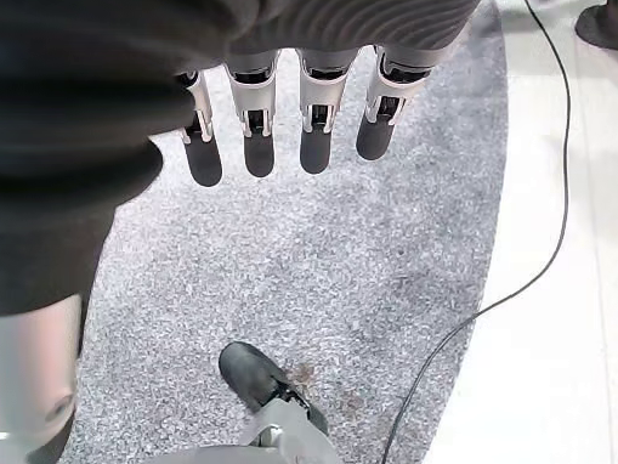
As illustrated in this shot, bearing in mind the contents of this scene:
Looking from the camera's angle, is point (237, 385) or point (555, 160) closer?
point (237, 385)

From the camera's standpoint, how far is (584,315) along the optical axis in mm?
713

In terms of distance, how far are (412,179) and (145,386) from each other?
0.620 metres

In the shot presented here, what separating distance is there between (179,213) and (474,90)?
2.320 feet

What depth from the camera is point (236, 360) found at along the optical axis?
589 mm

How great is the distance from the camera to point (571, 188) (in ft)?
2.726

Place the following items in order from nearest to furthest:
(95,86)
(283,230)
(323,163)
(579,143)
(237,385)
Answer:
(95,86) → (323,163) → (237,385) → (283,230) → (579,143)

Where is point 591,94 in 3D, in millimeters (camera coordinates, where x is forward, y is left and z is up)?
(954, -644, 313)

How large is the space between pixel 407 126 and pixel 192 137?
0.759 m

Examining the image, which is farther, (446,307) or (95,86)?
(446,307)

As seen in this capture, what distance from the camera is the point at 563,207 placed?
0.809 metres

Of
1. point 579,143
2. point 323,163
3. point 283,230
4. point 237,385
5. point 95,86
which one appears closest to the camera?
point 95,86

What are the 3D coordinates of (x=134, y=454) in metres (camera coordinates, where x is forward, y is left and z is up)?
(0.541, 0.260, -0.332)

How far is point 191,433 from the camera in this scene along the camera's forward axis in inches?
22.20

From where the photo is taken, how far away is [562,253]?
30.03 inches

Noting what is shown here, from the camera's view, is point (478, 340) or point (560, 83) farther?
point (560, 83)

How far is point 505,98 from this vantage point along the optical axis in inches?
36.17

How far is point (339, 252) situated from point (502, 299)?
29.8cm

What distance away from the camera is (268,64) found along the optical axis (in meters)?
0.131

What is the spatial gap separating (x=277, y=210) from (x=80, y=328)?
0.666 m

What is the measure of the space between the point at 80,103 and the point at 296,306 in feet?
2.078

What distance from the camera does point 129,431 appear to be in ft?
1.813

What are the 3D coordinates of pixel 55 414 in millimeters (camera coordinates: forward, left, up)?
(95, 67, -48)
